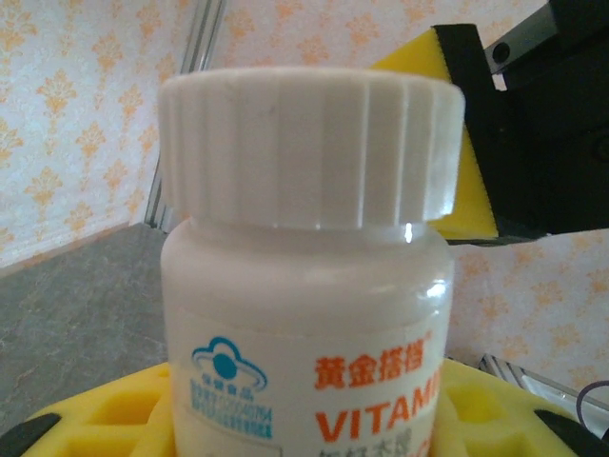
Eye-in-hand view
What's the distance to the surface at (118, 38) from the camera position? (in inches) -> 20 in.
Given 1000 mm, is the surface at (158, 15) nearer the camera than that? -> Yes.
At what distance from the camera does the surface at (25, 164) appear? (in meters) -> 0.45 m.
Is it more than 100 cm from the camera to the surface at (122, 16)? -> No.
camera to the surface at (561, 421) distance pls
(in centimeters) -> 6 cm.
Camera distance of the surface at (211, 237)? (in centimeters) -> 5 cm.
